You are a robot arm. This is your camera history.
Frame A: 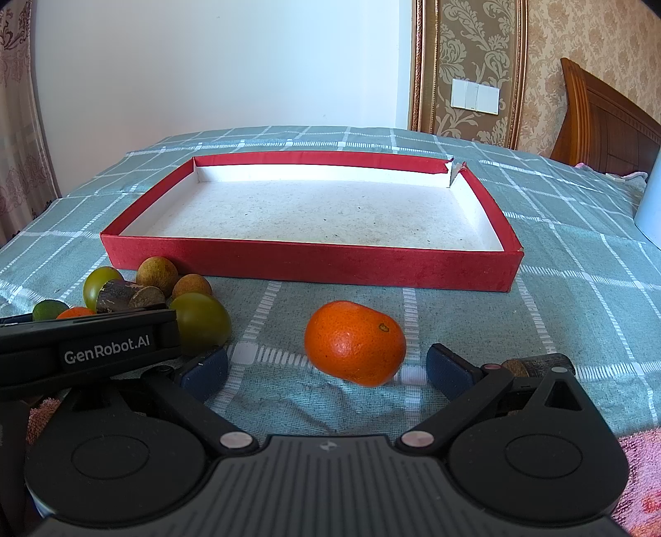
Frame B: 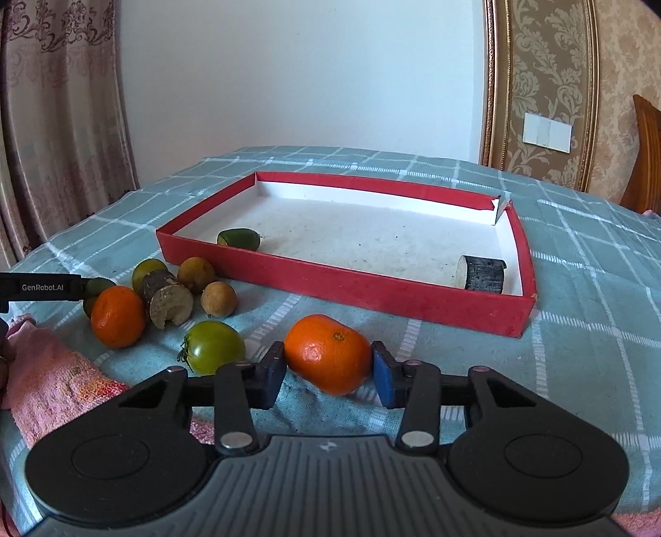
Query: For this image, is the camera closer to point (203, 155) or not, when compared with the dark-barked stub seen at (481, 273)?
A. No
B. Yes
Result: A. No
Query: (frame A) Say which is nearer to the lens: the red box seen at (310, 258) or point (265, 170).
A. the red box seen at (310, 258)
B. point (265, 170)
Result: A. the red box seen at (310, 258)
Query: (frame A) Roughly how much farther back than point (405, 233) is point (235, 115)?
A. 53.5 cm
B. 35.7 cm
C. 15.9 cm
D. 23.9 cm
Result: A. 53.5 cm
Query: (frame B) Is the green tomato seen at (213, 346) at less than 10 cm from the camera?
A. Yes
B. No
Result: B. No
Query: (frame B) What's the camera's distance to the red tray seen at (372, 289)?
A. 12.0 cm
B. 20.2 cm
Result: B. 20.2 cm
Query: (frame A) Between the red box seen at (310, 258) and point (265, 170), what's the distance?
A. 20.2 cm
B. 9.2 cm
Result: A. 20.2 cm
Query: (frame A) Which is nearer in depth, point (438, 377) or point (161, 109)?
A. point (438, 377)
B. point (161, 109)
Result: A. point (438, 377)
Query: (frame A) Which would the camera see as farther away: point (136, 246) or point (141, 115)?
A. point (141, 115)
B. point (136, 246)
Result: A. point (141, 115)
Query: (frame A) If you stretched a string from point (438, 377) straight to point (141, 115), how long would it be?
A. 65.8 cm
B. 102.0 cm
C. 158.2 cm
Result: B. 102.0 cm
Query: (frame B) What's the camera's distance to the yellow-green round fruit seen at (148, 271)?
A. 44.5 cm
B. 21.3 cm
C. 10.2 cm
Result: B. 21.3 cm
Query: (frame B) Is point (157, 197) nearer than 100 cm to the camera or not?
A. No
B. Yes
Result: B. Yes
